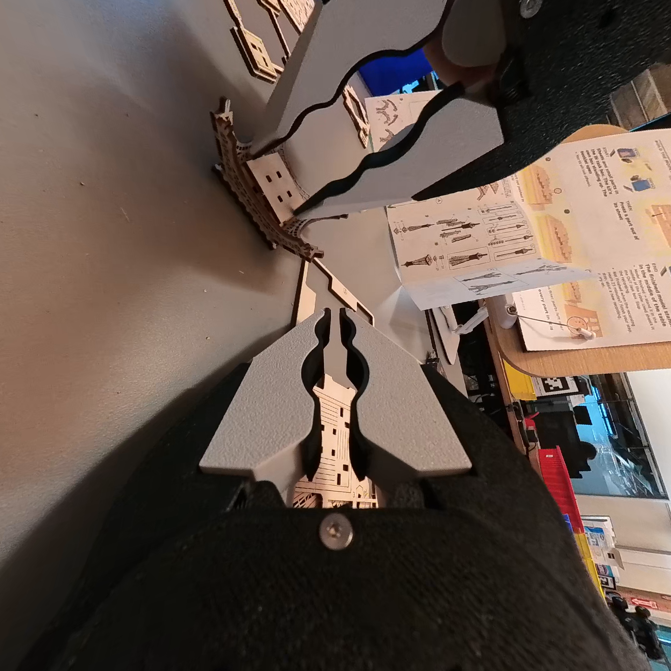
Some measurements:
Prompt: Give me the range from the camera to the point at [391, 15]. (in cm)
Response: 9.3 cm

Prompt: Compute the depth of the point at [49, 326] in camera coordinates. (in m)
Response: 0.075 m

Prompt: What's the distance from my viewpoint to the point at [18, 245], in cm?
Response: 7.4 cm

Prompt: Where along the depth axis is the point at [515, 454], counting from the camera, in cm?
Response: 6.7 cm

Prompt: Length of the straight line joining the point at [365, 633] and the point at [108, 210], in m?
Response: 0.127 m

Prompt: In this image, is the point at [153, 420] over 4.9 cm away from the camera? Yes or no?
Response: yes

